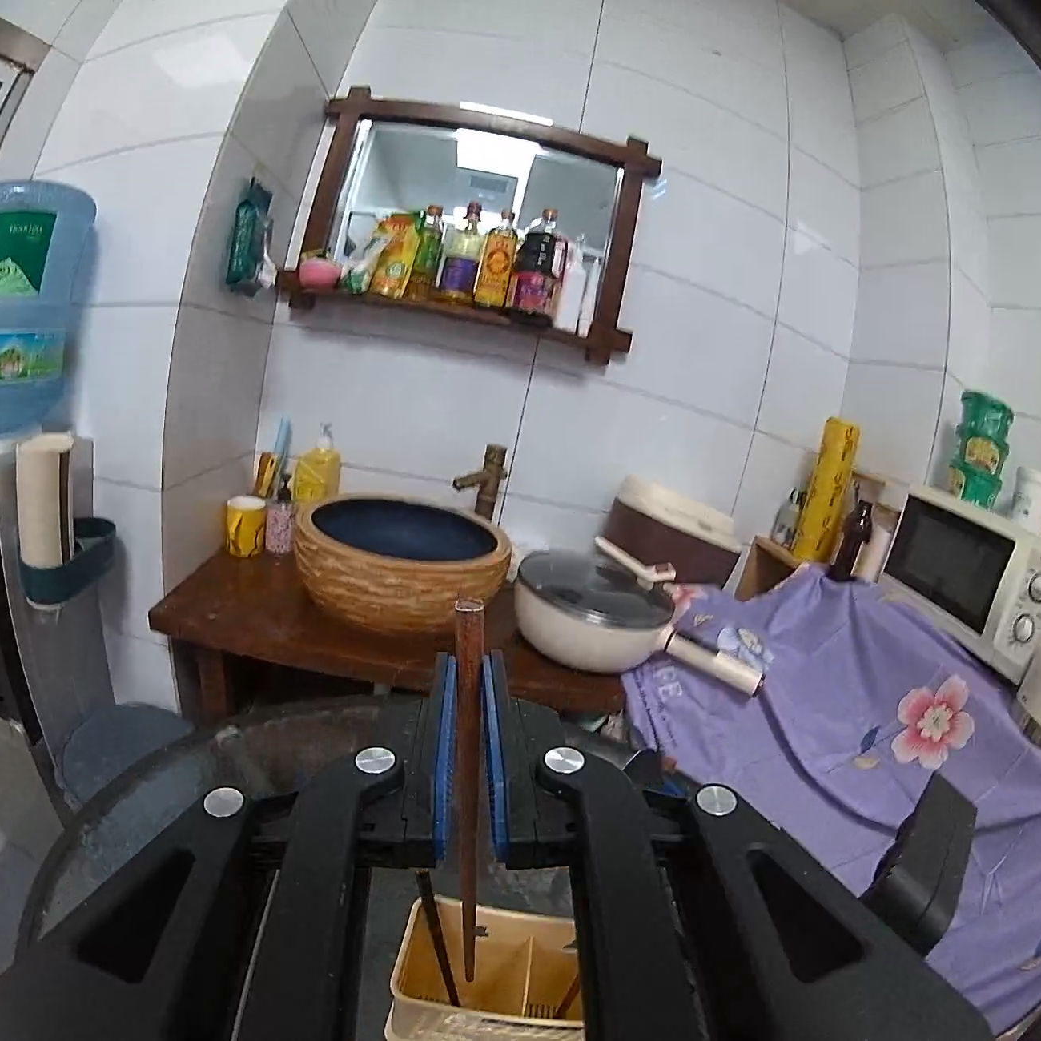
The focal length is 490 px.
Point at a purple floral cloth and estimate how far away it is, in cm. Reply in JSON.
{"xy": [874, 737], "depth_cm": 58.9}
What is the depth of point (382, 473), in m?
1.10
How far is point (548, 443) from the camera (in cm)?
109.5
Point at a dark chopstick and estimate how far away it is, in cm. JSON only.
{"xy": [439, 945], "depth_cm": 21.3}
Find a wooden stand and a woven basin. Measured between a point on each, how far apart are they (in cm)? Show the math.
Wooden stand: at (249, 617), depth: about 74.8 cm
Woven basin: at (405, 568), depth: about 70.5 cm
Gap across the image: about 28.6 cm
Depth gap = 74.8 - 70.5 = 4.3 cm
Distance = sqrt(gap across the image^2 + depth gap^2) = sqrt(28.6^2 + 4.3^2) = 28.9 cm
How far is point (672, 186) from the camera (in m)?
0.90
